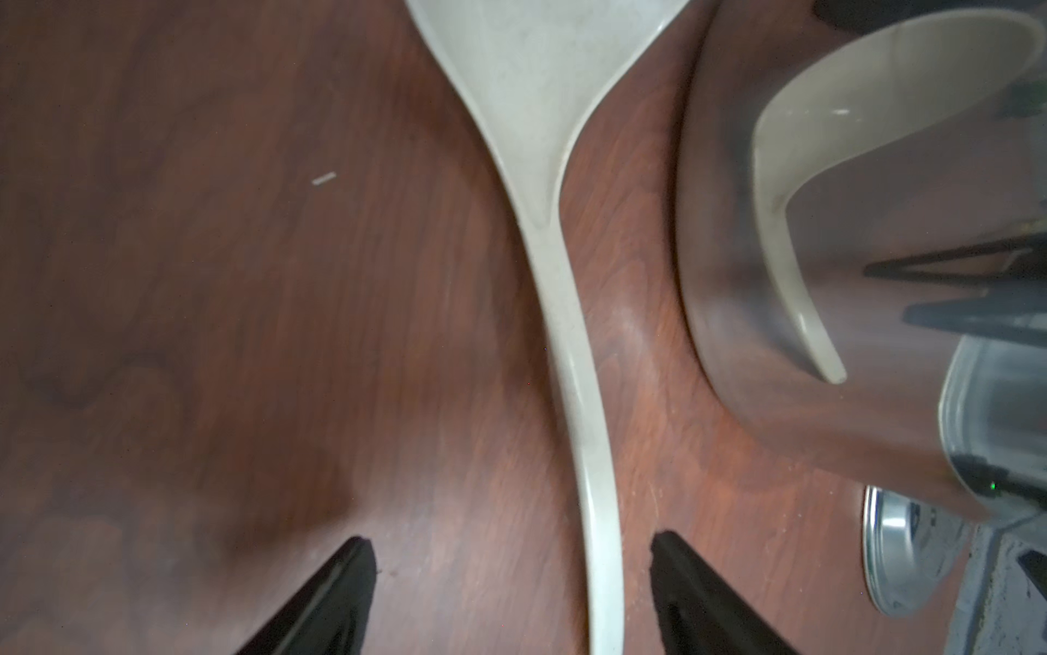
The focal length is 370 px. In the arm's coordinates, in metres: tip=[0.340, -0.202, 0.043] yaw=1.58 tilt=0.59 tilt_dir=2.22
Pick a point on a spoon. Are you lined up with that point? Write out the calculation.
Spoon: pixel (532, 60)
Going straight down, the gripper lands at: (475, 492)
Gap right in the image ≈ 0.019 m
Gap up in the image ≈ 0.125 m
Image right, in the arm's axes = (cos(yaw), sin(yaw)) = (cos(1.58), sin(1.58)) = (-0.009, 1.000)
Image up, in the arm's axes = (-sin(yaw), cos(yaw)) = (-1.000, -0.009)
Move = gap right * image right + gap up * image up = 0.019 * (-0.009, 1.000) + 0.125 * (-1.000, -0.009) = (-0.125, 0.018) m
New position = tip + move = (0.340, -0.202) + (-0.125, 0.018) = (0.215, -0.184) m
Length of the move = sqrt((-0.125)^2 + 0.018^2) = 0.126 m
Lined up (within 0.02 m)? 0.126 >= 0.02, so no
